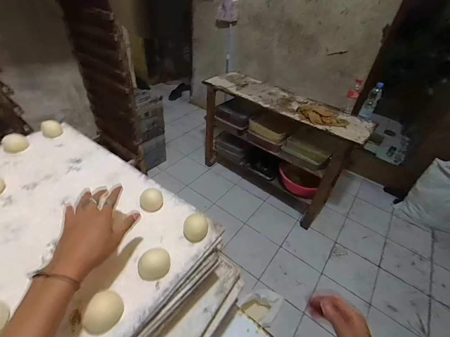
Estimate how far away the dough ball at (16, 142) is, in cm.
57.4
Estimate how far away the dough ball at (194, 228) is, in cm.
43.5
